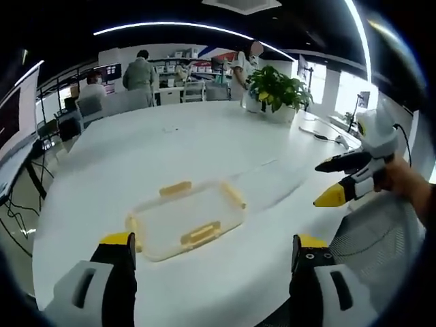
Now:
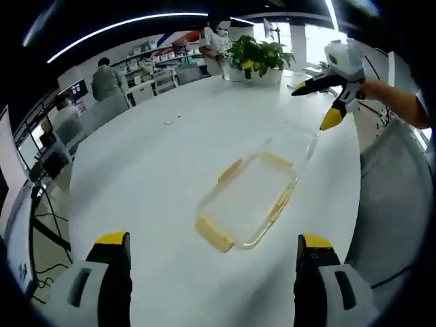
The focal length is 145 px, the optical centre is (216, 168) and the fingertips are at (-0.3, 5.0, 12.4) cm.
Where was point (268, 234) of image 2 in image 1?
[178, 257]
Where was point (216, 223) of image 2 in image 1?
[138, 226]
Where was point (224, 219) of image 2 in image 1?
[149, 227]
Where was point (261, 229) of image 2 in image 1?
[172, 251]
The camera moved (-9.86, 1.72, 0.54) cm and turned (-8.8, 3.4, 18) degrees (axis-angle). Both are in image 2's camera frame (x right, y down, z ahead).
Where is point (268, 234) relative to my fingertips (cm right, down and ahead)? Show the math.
Same point in image 1: (178, 257)
Lens distortion: too large to triangulate
Estimated depth: about 17.5 cm
Right of the camera: about 7.1 cm
Down from the camera: about 9.1 cm
From the fingertips = (right, down, depth) - fingertips = (7.1, 9.1, 17.5) - (-0.3, 5.0, 12.4) = (7.4, 4.1, 5.1) cm
Would the fingertips close on that exact spot? no
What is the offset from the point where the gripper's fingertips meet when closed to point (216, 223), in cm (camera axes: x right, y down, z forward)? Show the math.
Same point in image 1: (138, 226)
Lens distortion: too large to triangulate
Estimated depth: about 20.0 cm
Right of the camera: about 0.0 cm
Down from the camera: about 8.1 cm
From the fingertips = (right, down, depth) - fingertips = (0.0, 8.1, 20.0) - (-0.3, 5.0, 12.4) = (0.3, 3.1, 7.6) cm
Would the fingertips close on that exact spot? no
